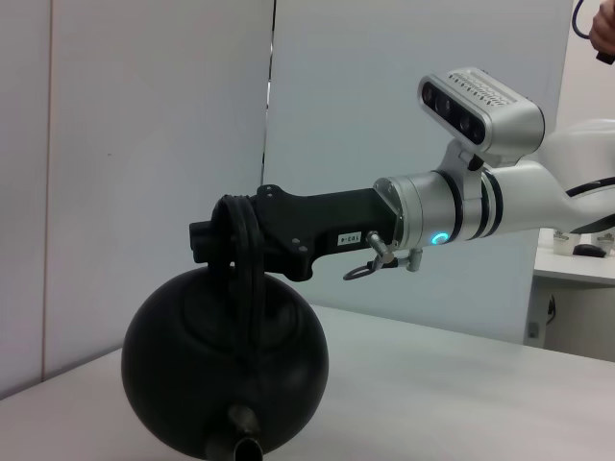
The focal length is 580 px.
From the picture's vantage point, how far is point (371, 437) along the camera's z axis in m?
0.477

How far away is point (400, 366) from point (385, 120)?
1.150 ft

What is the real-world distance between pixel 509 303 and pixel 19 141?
607mm

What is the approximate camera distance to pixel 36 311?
20.56 inches

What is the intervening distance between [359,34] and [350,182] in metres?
0.208

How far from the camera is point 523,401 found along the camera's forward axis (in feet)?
1.883

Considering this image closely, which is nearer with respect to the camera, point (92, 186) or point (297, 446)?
point (297, 446)

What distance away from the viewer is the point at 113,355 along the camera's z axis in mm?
609

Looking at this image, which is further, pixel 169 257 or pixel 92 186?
pixel 169 257

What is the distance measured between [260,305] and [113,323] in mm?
341

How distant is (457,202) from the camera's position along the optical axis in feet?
1.415

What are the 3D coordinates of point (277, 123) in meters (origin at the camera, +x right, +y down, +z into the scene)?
(-0.036, -0.166, 0.884)

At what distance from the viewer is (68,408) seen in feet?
1.600

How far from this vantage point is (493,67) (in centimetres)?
75.7

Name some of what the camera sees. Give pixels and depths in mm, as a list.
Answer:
- teapot [226, 370]: 327 mm

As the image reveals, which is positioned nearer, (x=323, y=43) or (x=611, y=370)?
(x=611, y=370)

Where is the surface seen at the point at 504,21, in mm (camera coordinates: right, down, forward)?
(258, -267, 747)

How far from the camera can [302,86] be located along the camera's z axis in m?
0.863
